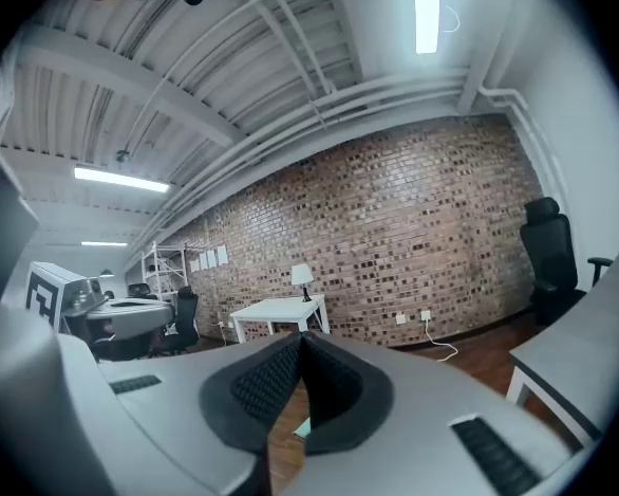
Input: Compute the depth of the surface at (198, 256) in camera coordinates. A rough figure will do.
Output: approx. 246 cm
Input: What is the depth value of the surface at (371, 203)? A rough figure will do.
Output: approx. 147 cm
Input: Would the surface at (426, 196) be farther from the viewpoint than the surface at (213, 259)? Write 1 for yes and 0 for no.
Output: 0
Input: Please report the distance between the lens and the surface at (245, 301). A rough figure will do.
Output: approx. 202 cm
Input: Estimate how far from the lens the surface at (166, 169) is. A rough figure will do.
Output: approx. 179 cm
Input: I want to know how far the surface at (392, 127) is from the camera. A rough figure will do.
Output: approx. 136 cm
